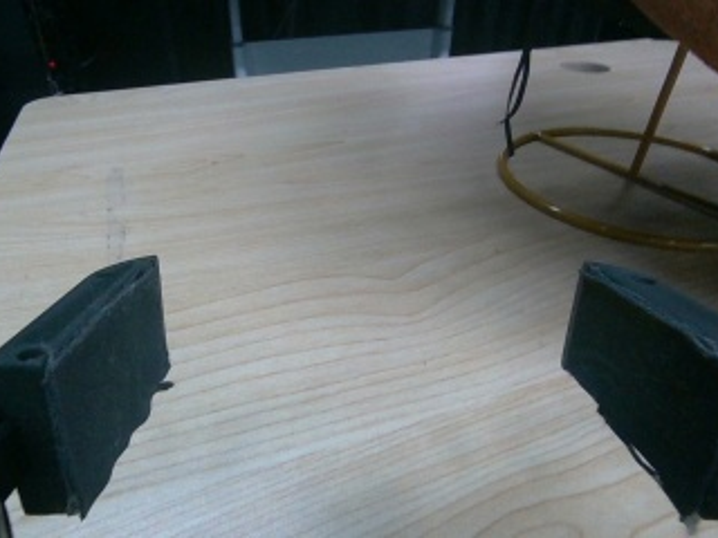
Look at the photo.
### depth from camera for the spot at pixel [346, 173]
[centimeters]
about 31.3 centimeters

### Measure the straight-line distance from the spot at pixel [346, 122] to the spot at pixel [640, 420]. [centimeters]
about 34.2 centimeters

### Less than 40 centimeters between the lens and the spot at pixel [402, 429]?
yes

